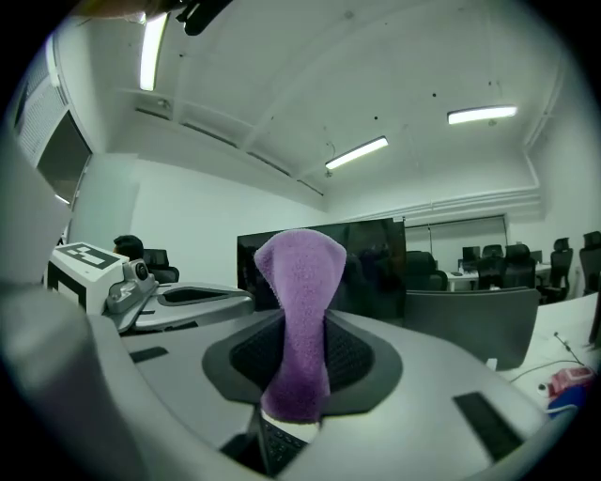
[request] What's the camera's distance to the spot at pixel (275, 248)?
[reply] 111 mm.
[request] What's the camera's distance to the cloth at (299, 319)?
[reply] 85 mm.
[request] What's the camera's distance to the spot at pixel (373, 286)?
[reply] 317 mm.
